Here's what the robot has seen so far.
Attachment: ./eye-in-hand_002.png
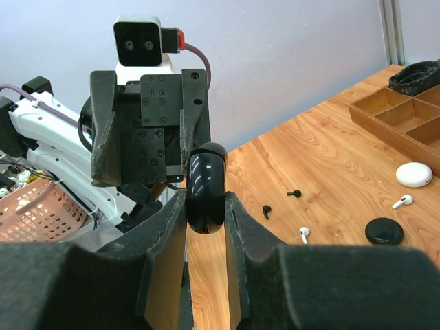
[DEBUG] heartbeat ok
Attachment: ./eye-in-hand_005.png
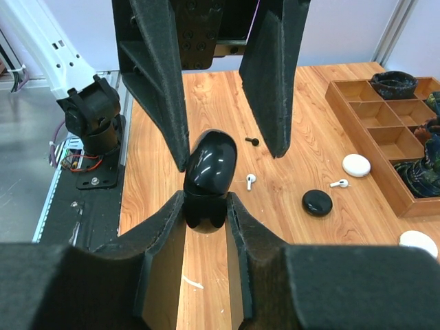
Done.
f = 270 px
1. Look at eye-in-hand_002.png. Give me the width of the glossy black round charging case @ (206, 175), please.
~1.9 centimeters
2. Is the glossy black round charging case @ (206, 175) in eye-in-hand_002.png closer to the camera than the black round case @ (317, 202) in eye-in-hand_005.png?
Yes
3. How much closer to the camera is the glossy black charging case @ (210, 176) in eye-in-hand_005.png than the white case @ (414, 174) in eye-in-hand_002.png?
31.8 centimeters
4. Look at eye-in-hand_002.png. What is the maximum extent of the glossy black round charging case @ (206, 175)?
~4.8 centimeters
